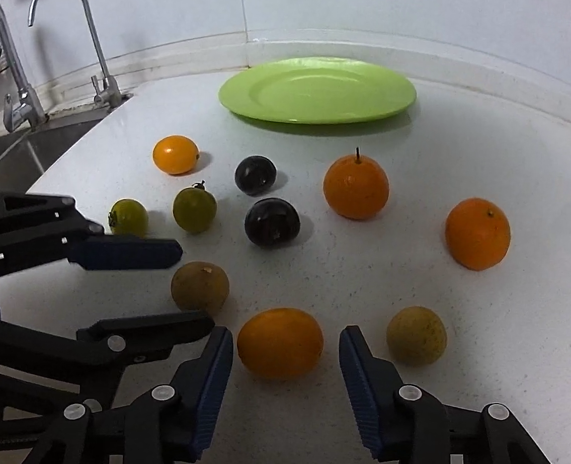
Prompt: Please give distance of the orange fruit at (x=278, y=342) from the spot at (x=417, y=25). (Unit: inches) Tell me briefly.
Response: It comes to 17.6in.

Prompt: Please give distance of the spot at (x=415, y=105) from the spot at (x=189, y=320). (Unit: inches) Tell me briefly.
Response: It comes to 13.0in.

Prompt: Please give distance of the spot at (x=236, y=184) from the spot at (x=230, y=362). (Unit: inches) Tell me briefly.
Response: It comes to 5.8in.

